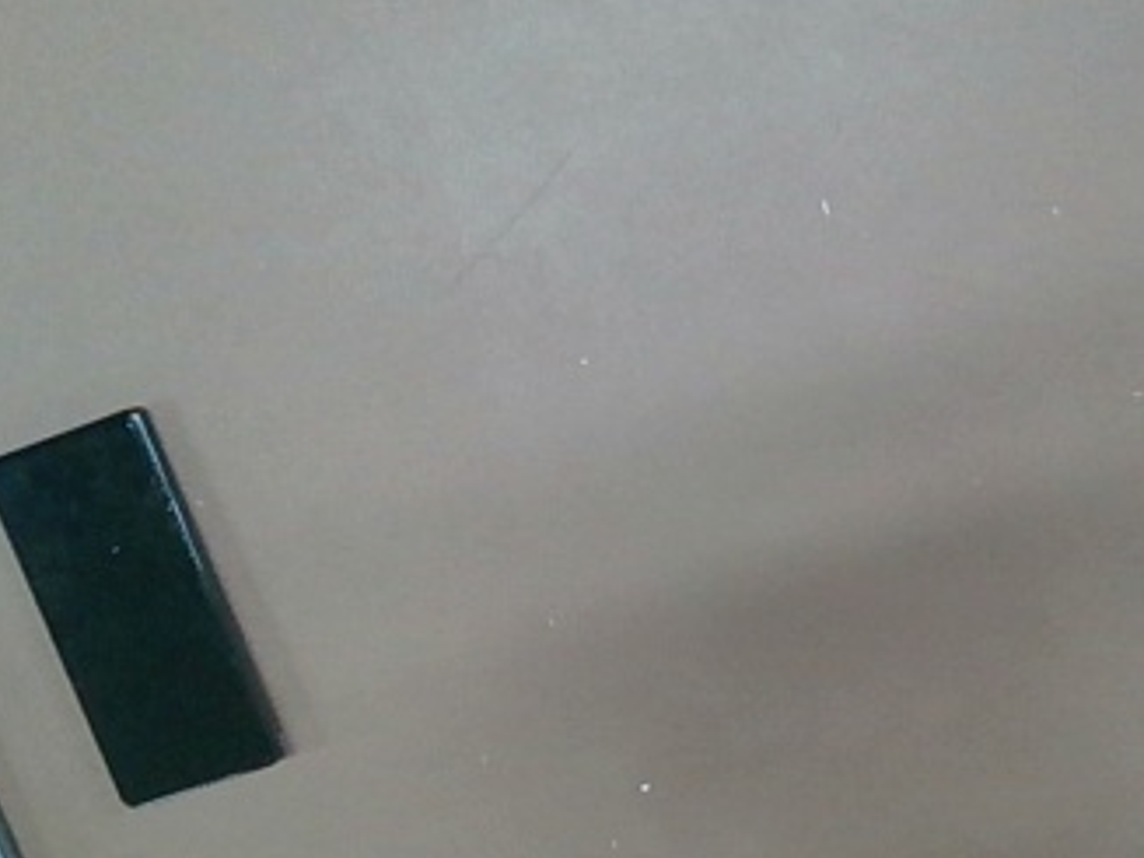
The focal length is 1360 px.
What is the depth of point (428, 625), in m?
0.56
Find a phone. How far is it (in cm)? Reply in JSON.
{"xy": [141, 628], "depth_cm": 56.2}
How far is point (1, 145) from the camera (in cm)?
53.5
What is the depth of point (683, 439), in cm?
55.0
